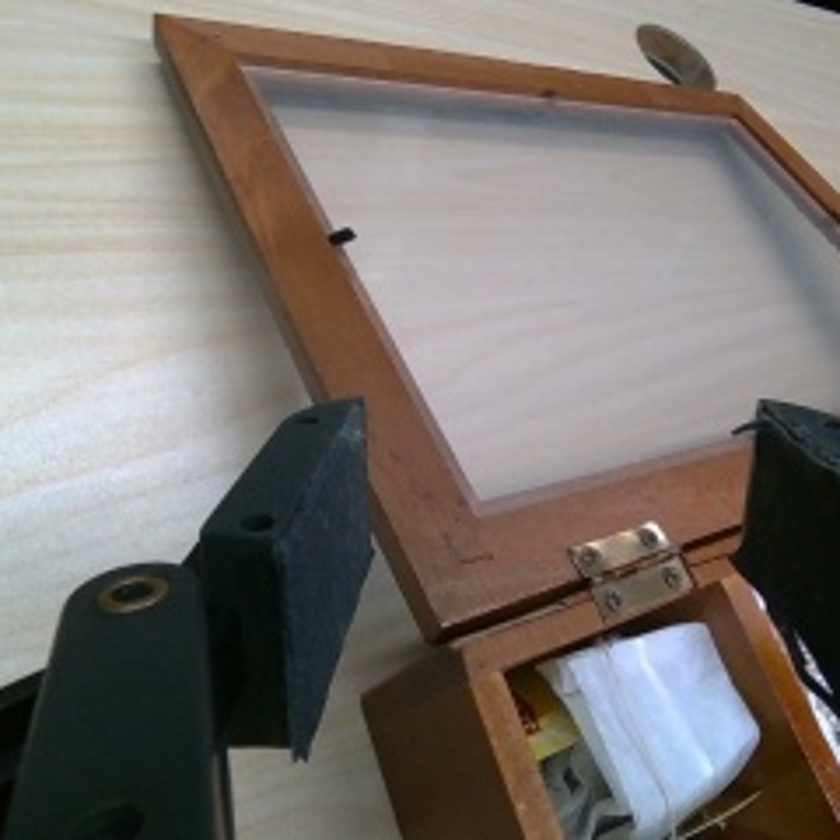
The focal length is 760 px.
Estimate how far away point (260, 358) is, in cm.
19.1
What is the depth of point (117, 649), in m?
0.060
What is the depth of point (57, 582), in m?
0.147
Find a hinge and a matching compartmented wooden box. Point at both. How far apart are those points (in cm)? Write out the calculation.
Hinge: pixel (635, 568), depth ~ 14.9 cm
Matching compartmented wooden box: pixel (575, 271), depth ~ 25.2 cm
Gap across the image ~ 7.9 cm
Depth gap = 25.2 - 14.9 = 10.3 cm
Total distance = sqrt(gap across the image**2 + depth gap**2) = sqrt(7.9**2 + 10.3**2) = 13.0 cm
